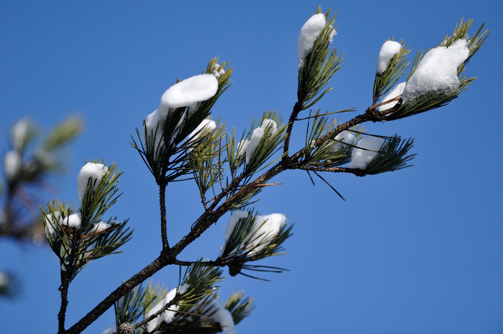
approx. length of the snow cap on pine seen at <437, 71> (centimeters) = 9.6
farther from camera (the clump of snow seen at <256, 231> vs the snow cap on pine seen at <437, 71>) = clump of snow
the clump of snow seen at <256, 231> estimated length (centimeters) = 9.3
